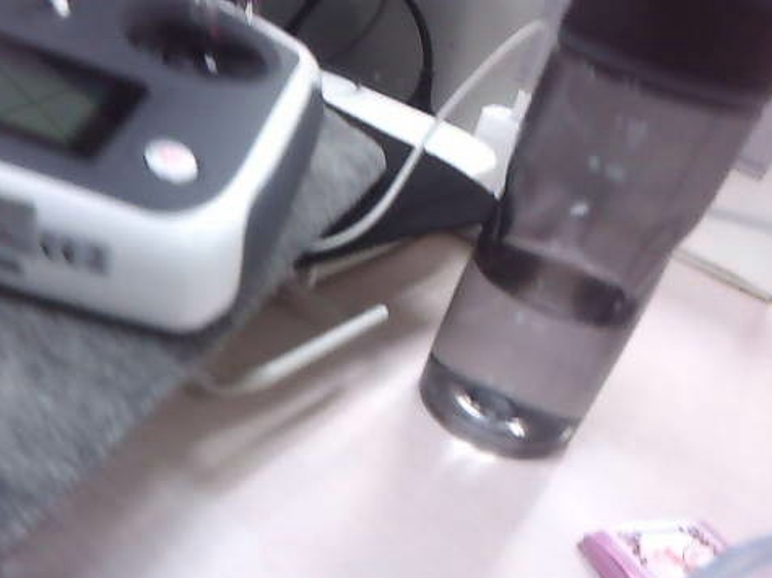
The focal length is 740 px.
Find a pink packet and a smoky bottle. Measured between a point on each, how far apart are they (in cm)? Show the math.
Pink packet: pixel (655, 560), depth ≈ 26.4 cm
Smoky bottle: pixel (576, 244), depth ≈ 25.7 cm
Gap in the image plane ≈ 11.6 cm
Depth gap = 26.4 - 25.7 = 0.7 cm
Distance = √(gap in the image plane² + depth gap²) = √(11.6² + 0.7²) = 11.6 cm
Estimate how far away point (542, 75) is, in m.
0.251
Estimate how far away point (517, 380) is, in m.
0.290
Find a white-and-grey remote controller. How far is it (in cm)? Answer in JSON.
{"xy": [21, 132], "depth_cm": 18.7}
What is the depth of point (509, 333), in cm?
28.3
